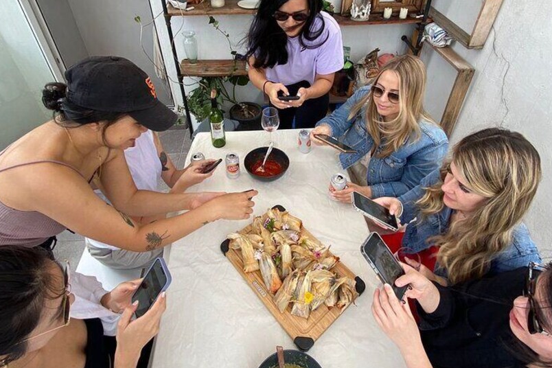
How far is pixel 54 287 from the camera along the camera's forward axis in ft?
2.80

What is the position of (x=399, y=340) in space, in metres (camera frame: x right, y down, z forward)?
(0.38, 0.48, 1.00)

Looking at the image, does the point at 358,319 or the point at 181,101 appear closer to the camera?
the point at 358,319

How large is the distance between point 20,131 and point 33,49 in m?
0.80

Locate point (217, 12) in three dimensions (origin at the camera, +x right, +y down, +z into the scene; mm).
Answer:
(-506, -1482, 2739)

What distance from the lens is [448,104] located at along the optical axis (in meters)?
2.85

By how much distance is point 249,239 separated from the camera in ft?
4.38

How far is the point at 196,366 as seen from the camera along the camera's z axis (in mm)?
1037

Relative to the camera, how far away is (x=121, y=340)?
97 cm

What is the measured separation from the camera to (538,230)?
206 cm

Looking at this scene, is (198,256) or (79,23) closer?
(198,256)

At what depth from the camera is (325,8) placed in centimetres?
283

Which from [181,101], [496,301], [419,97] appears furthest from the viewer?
[181,101]

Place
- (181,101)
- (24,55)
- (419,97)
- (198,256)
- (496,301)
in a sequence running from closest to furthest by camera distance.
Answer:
(496,301) → (198,256) → (419,97) → (24,55) → (181,101)

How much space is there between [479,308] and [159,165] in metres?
1.60

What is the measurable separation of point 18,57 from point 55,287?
9.97ft

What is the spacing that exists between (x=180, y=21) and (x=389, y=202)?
8.72ft

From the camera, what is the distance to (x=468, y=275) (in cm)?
121

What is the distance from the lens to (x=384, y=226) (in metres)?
1.41

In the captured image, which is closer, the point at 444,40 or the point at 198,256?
the point at 198,256

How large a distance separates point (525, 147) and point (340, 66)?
142 cm

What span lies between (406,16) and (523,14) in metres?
1.06

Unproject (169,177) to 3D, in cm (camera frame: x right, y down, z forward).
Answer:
(-61, -4, 184)
